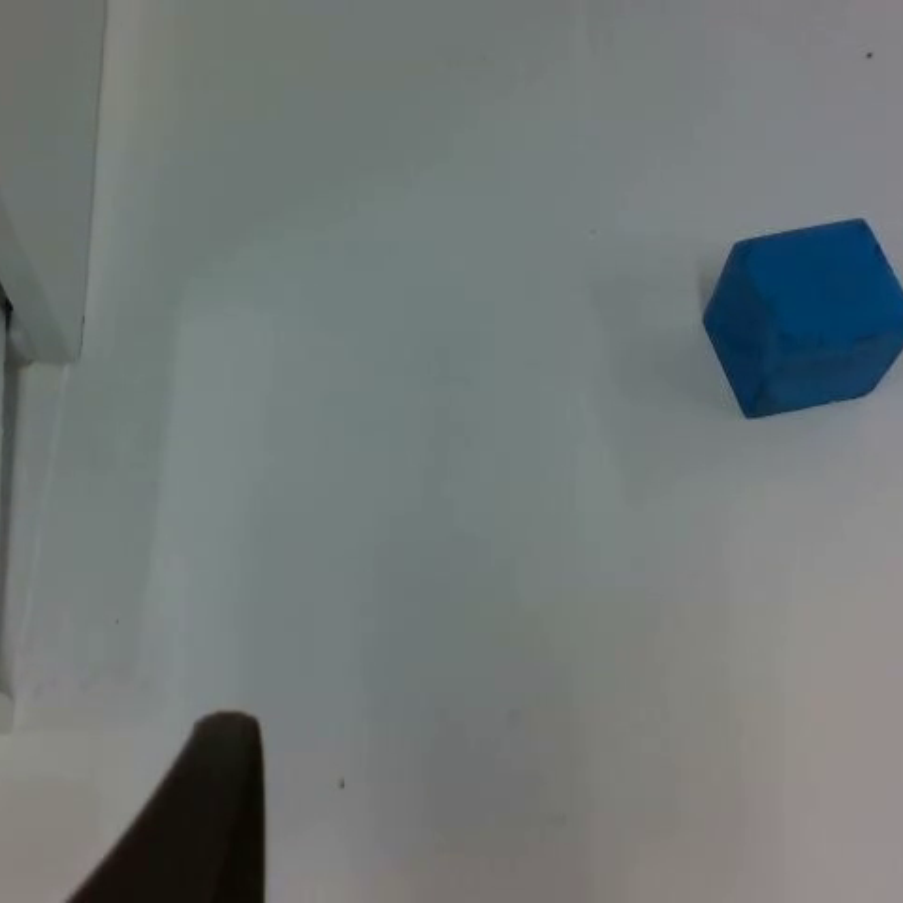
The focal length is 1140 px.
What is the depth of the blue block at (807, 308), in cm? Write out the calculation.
True size ≈ 6.9 cm
Edges: (790, 229), (828, 404)
Size in the image = √((828 − 790)² + (404 − 229)²) = 179 px
Depth = focal length × true size / size in the image = 1140 × 6.9 / 179 = 43.9 cm
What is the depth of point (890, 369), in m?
0.452
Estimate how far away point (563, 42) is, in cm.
54.0
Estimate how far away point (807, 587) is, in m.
0.414
